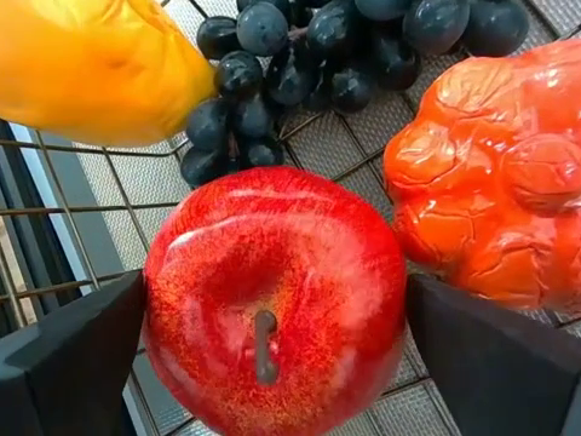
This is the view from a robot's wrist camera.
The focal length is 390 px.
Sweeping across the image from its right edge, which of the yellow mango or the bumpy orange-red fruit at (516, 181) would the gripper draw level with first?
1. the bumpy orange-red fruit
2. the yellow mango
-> 1.
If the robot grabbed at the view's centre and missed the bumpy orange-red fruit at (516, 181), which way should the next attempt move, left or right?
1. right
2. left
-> 1.
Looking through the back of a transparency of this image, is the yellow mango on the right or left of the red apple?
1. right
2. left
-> 1.
